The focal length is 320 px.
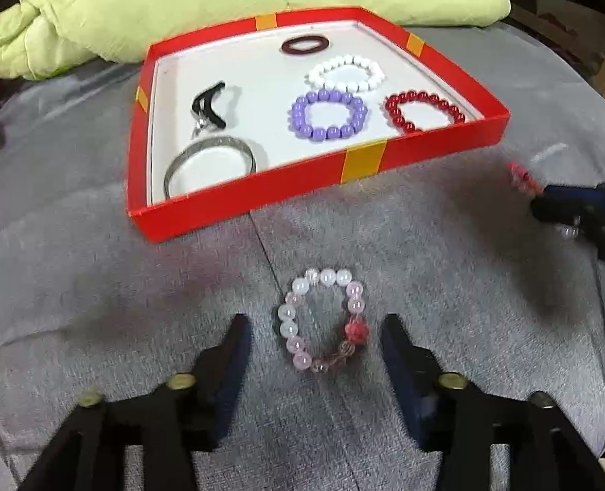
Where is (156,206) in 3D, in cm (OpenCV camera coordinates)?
(-7.7, -2.0, 15.4)

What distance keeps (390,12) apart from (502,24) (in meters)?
0.306

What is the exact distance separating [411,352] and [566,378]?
120 mm

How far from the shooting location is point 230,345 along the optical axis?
0.097 meters

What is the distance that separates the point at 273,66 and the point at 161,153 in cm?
14.1

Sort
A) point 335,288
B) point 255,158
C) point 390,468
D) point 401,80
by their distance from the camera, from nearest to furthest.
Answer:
1. point 390,468
2. point 335,288
3. point 255,158
4. point 401,80

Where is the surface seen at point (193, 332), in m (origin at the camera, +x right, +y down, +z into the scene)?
(-0.053, 0.042, 0.143)

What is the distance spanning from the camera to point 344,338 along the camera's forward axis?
0.458 feet

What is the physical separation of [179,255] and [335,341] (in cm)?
9.6

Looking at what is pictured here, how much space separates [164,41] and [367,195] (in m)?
0.303

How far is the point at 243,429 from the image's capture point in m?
0.119

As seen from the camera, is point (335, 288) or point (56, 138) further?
point (56, 138)

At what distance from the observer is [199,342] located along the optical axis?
0.140m

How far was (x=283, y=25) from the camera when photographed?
31.6 cm

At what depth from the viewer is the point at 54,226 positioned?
0.606 feet

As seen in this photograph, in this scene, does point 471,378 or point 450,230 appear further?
point 450,230

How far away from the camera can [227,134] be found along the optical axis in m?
0.216

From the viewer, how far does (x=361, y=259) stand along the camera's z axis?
0.524 feet

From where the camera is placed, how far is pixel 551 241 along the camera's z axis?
6.28 inches

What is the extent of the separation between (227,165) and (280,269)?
85mm

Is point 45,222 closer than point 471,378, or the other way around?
point 471,378

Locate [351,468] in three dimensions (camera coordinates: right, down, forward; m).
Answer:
(0.020, 0.096, 0.110)

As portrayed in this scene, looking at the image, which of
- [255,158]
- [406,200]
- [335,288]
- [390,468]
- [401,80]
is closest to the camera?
[390,468]
